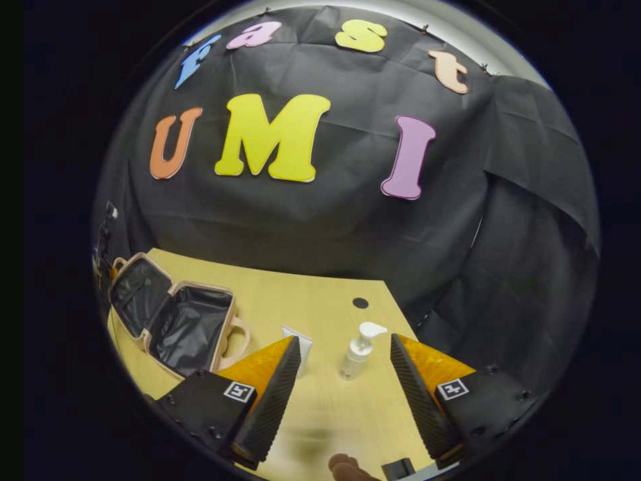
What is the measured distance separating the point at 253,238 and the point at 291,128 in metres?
0.413

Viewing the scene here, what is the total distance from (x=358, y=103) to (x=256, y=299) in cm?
73.7

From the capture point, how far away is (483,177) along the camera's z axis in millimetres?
624

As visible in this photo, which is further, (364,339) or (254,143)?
(254,143)

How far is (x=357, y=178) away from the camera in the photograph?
1.938 ft

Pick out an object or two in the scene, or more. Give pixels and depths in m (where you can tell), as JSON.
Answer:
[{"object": "white tube", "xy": [306, 350]}, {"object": "white pump bottle", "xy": [358, 351], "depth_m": 0.319}, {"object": "wooden table", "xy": [311, 304], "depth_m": 0.616}, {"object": "open suitcase", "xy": [174, 317]}]

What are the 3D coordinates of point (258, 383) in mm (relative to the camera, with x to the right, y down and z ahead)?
(-35, 82, 80)

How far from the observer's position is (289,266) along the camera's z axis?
0.739 metres

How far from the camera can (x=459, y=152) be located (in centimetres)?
57.7

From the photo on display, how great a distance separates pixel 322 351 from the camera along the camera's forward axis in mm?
450

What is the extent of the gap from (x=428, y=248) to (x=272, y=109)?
789 mm

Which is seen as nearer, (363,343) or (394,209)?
(363,343)

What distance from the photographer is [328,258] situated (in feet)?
2.396

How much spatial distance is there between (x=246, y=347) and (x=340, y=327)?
0.273 metres

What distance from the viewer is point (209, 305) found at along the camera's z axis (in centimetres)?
49.5

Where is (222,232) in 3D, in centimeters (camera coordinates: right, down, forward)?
(-33.6, -3.3, 66.0)

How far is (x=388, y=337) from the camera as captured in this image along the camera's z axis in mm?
512

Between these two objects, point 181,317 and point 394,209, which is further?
point 394,209
